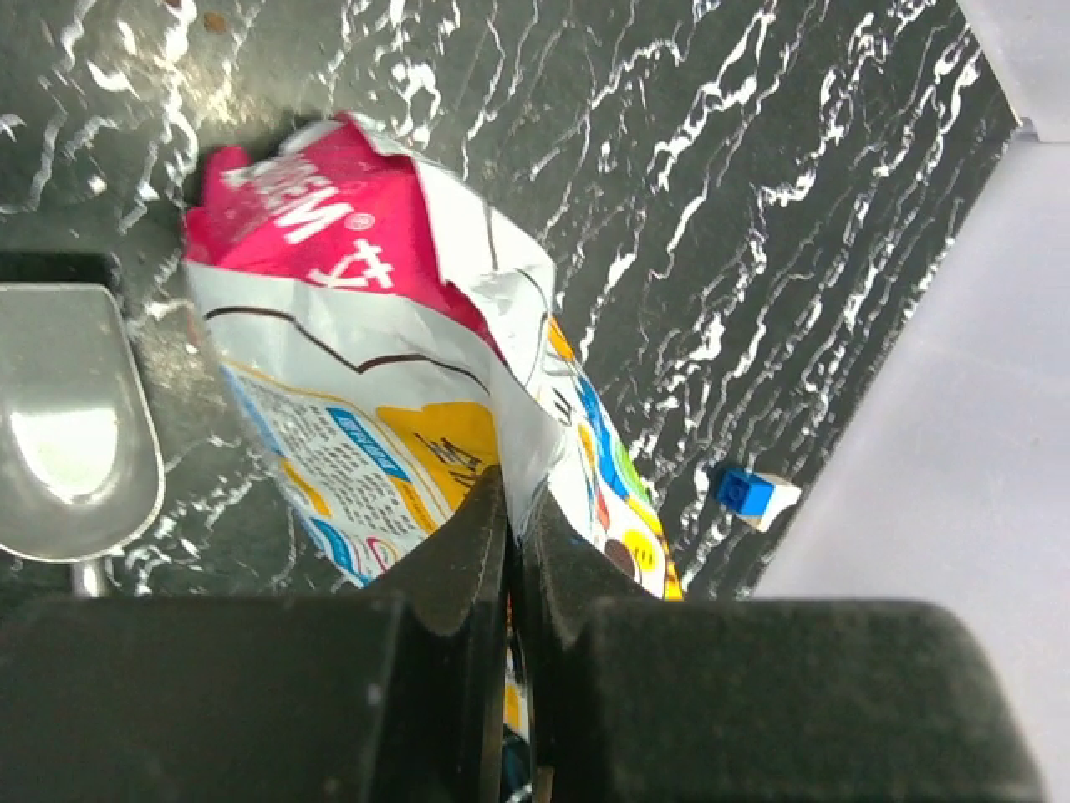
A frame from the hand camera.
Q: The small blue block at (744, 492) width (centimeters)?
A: 4.5 cm
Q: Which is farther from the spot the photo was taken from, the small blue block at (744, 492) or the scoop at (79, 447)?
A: The small blue block
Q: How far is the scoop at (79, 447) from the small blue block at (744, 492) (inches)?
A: 20.6 in
